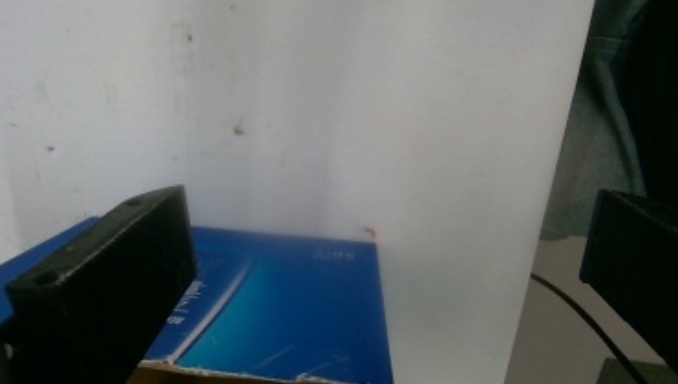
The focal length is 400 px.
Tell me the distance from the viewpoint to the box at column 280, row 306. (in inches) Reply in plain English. Around 9.5 in.
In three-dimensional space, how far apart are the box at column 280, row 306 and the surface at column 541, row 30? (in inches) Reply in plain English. approx 10.4 in
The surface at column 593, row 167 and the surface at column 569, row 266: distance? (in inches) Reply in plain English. Straight line: 29.3 in.
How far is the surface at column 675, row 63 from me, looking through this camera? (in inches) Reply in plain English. Around 13.5 in.
